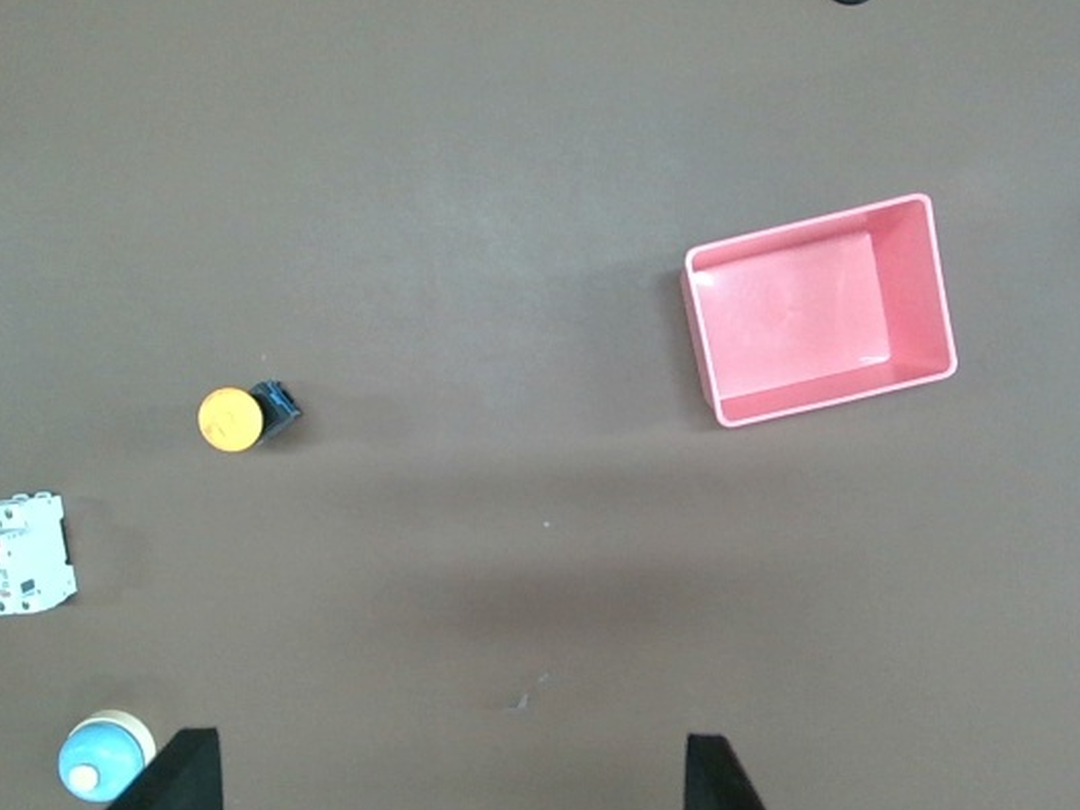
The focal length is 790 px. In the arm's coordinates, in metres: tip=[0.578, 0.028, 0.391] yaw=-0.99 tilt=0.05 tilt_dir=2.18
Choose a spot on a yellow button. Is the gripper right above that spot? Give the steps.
Yellow button: pixel (229, 411)
Where the gripper would land: (522, 485)
Offset right in the picture ≈ -0.172 m
Offset up in the picture ≈ 0.059 m
Picture right, in the arm's axes = (cos(yaw), sin(yaw)) = (cos(-0.99), sin(-0.99)) = (0.549, -0.836)
Picture up, in the arm's axes = (-sin(yaw), cos(yaw)) = (0.836, 0.549)
Move = offset right · picture right + offset up · picture up = -0.172 · (0.549, -0.836) + 0.059 · (0.836, 0.549) = (-0.045, 0.176) m
Goal = tip + move = (0.578, 0.028) + (-0.045, 0.176) = (0.533, 0.204) m
Distance to move = √((-0.045)² + 0.176²) = 0.182 m
Lined up (within 0.02 m)? 0.182 ≥ 0.02, so no
